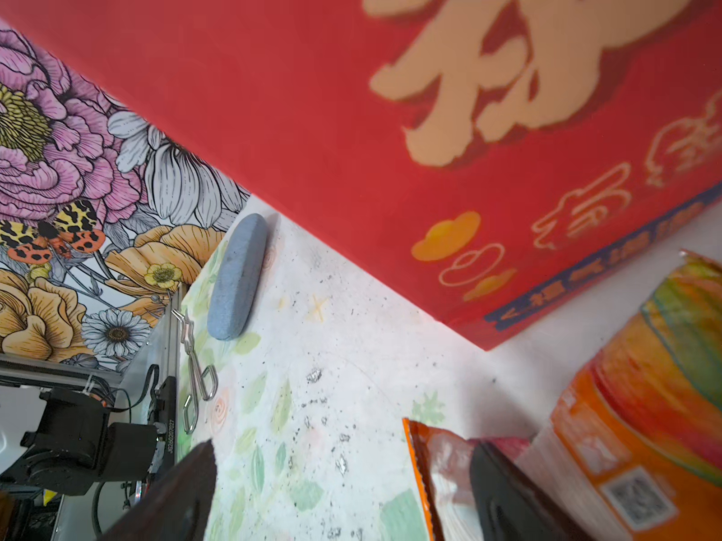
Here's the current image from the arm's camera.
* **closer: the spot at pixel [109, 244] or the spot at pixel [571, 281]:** spot at pixel [571, 281]
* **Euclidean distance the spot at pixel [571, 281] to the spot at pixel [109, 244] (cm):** 65.2
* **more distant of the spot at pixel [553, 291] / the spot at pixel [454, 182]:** spot at pixel [553, 291]
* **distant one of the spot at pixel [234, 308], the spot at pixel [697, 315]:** spot at pixel [234, 308]
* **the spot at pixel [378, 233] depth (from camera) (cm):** 8.2
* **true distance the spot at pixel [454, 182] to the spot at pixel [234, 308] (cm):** 32.1
